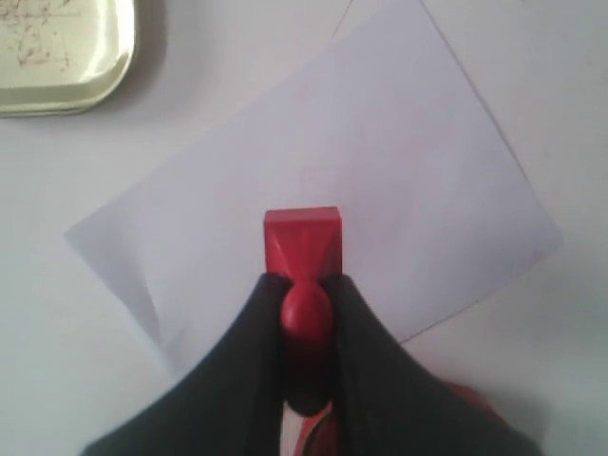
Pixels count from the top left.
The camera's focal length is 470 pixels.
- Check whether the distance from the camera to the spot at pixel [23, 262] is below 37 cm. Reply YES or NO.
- YES.
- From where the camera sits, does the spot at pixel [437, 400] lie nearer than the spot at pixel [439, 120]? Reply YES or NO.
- YES.
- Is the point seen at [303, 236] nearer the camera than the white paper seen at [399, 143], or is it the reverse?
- The point seen at [303, 236].
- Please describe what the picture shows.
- The picture shows a close view of a pale surface bearing a sheet of white paper, with a shiny, pale metallic-looking object at the upper left, a black and red gripper at the bottom, and a partly hidden red object at the lower right.
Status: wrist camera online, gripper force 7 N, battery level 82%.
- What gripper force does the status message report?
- 7 N
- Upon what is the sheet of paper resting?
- The sheet of paper is resting on a pale, flat surface.
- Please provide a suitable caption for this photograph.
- A gripper with red parts is positioned over a sheet of white paper on a pale surface.
